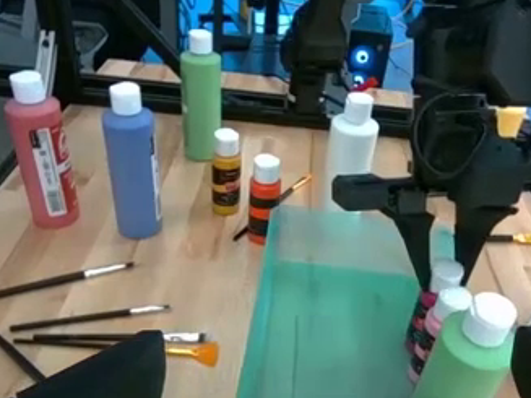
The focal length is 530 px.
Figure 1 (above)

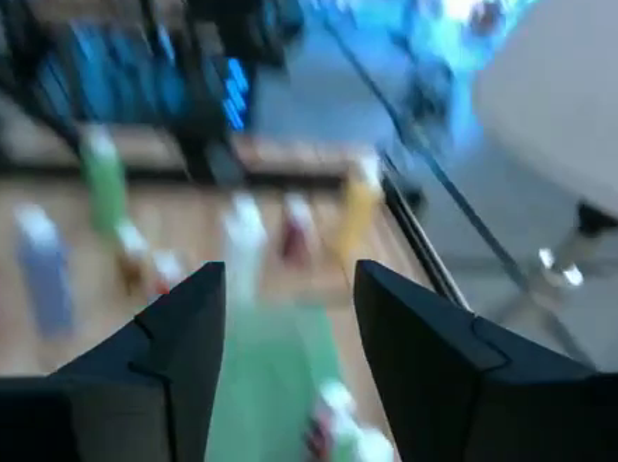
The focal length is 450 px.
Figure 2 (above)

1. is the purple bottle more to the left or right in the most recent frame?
left
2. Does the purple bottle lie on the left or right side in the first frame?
left
